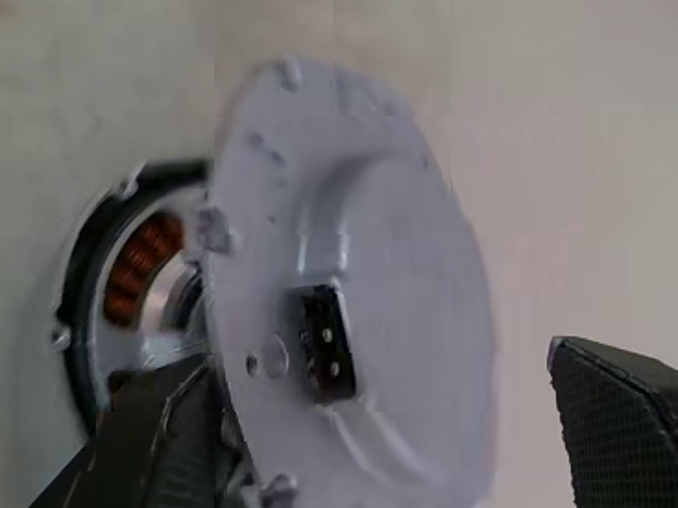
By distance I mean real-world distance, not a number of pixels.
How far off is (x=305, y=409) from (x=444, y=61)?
23.4 centimetres

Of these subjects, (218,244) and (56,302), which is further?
(56,302)

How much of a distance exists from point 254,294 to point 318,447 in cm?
2.3

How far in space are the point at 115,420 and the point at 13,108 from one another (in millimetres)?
110

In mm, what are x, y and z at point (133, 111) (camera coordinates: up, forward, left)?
(35, 183, 51)

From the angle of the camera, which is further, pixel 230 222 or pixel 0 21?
pixel 0 21

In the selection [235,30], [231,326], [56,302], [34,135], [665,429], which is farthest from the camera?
[235,30]

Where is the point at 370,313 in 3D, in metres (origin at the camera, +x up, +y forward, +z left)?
(-0.009, 0.108, -0.005)

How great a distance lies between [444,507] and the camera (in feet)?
0.385

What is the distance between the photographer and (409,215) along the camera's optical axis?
0.127 meters

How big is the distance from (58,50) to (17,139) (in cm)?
3.2

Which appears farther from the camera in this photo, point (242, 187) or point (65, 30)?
point (65, 30)

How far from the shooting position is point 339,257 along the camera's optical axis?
0.106m

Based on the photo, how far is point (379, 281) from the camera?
0.113 metres

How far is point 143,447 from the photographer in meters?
0.070

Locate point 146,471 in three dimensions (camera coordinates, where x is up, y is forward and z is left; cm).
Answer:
(-2.1, 6.7, 1.8)

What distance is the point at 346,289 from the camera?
104 mm

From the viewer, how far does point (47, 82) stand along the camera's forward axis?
0.559ft

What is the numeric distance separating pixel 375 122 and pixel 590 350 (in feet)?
0.205

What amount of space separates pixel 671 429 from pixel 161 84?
15.9 centimetres

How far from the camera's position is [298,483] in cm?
9.3

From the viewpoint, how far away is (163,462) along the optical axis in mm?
69

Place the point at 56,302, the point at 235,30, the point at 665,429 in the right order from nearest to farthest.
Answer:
the point at 665,429
the point at 56,302
the point at 235,30
